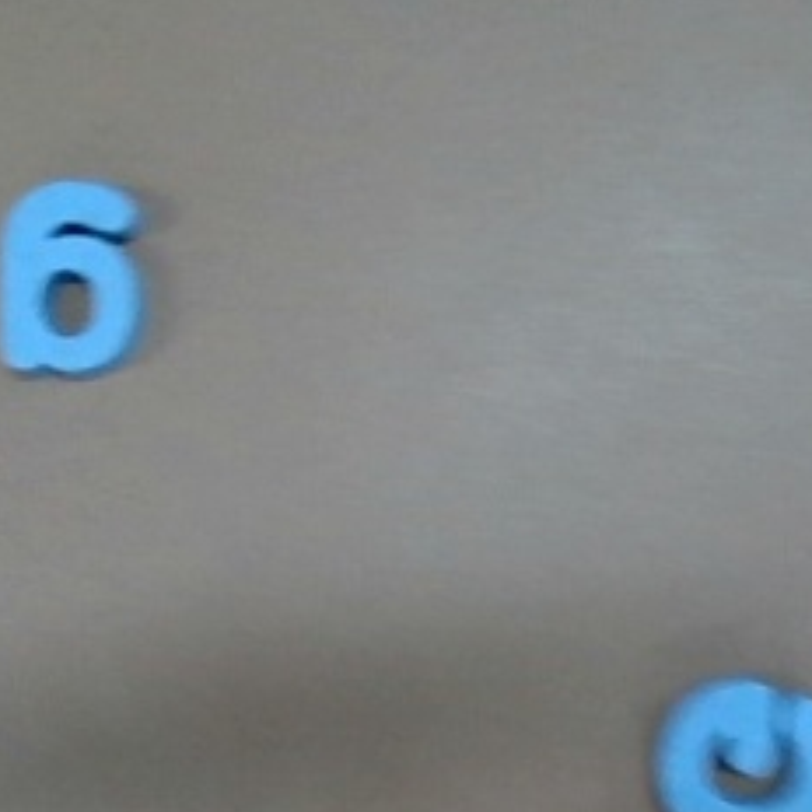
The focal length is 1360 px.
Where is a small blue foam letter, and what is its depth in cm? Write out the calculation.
Position in the image: (64, 232)
Edge pixels: (70, 183), (70, 372)
Apparent span = 372 - 183 = 189 px
Physical span ~ 3.1 cm
Depth = focal length * physical span / apparent span = 1360 * 3.1 / 189 = 22.3 cm
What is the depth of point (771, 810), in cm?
23.0
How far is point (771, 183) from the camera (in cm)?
22.7
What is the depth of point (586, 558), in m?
0.23
